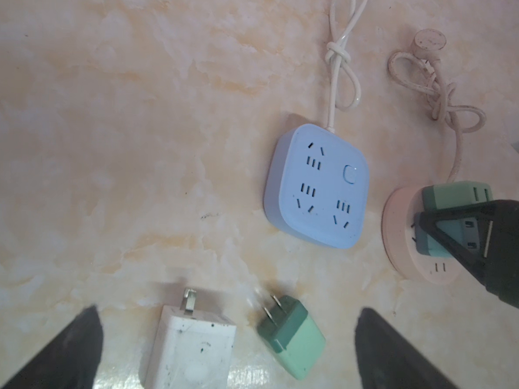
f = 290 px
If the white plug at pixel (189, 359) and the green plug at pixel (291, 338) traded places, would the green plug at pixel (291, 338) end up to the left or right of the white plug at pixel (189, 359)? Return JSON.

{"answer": "left"}

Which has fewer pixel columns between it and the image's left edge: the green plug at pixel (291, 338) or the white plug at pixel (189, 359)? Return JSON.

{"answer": "the white plug"}

